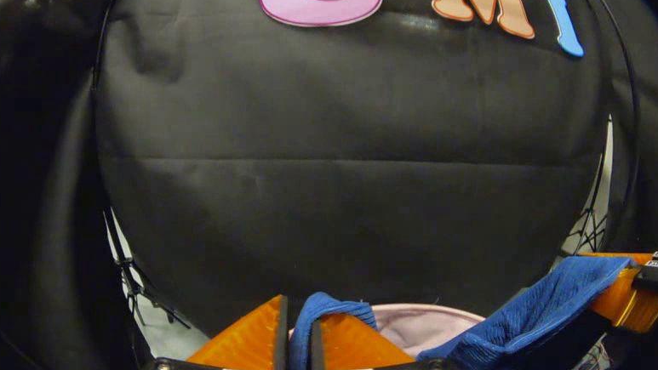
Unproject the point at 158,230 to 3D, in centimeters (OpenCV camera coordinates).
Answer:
(-35.0, 11.3, 47.8)

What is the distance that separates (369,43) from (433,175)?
0.313 m

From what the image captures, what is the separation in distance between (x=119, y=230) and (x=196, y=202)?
248mm

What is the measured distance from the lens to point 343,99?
0.465 metres

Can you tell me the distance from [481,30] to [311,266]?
2.279 ft

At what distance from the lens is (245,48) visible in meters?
0.425

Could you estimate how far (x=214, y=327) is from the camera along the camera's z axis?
562 mm

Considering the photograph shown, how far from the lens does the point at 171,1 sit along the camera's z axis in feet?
1.215

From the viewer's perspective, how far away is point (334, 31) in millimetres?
434

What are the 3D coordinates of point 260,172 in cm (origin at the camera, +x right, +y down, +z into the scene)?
(-12.2, -2.6, 47.7)

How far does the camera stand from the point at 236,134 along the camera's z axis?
1.503 feet

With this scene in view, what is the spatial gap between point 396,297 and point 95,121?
31.70 inches

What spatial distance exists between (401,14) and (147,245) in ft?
2.521

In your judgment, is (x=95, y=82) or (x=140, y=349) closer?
(x=95, y=82)

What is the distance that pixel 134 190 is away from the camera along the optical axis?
44.8 centimetres

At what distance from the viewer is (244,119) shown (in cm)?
45.4

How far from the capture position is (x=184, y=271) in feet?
1.671

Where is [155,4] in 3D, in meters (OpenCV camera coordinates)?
(-0.354, -0.436, 0.360)

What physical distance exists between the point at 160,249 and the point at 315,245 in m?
0.336
